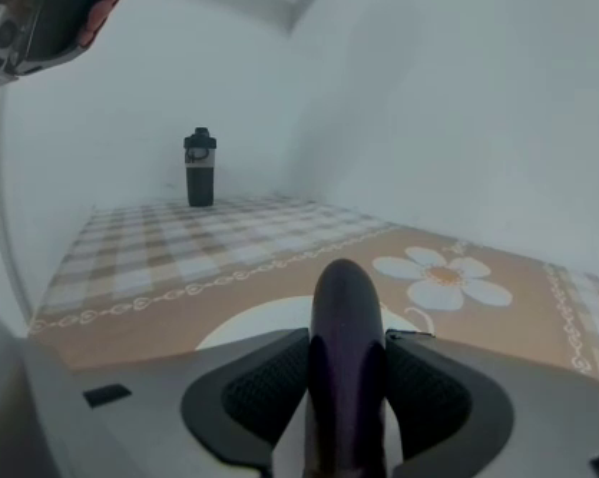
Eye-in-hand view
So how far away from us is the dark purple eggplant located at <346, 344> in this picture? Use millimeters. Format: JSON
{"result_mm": 98}
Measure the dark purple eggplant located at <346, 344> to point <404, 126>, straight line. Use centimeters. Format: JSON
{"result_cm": 49.1}
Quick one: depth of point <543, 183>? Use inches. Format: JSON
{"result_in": 8.8}
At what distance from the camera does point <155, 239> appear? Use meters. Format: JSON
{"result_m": 0.346}
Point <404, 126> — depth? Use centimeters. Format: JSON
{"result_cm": 41.4}
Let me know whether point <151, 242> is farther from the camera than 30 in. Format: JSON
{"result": false}
